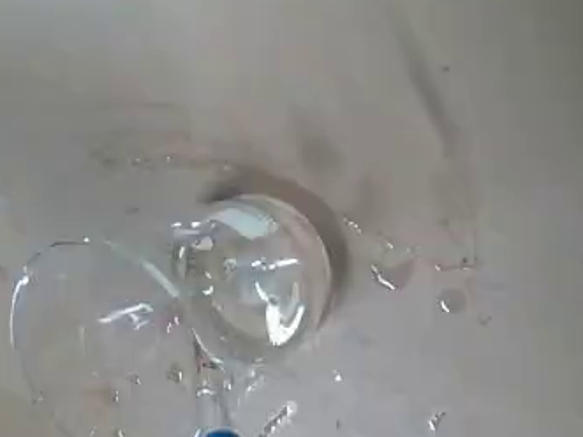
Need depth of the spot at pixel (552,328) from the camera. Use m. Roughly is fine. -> 0.29 meters
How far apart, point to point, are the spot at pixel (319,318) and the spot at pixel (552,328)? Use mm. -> 108 millimeters
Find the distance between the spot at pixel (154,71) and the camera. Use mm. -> 353 millimeters
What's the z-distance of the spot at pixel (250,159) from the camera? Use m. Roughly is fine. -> 0.34 meters
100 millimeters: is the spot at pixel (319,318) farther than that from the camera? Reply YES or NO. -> YES
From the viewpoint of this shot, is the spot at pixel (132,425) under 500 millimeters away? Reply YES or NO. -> YES
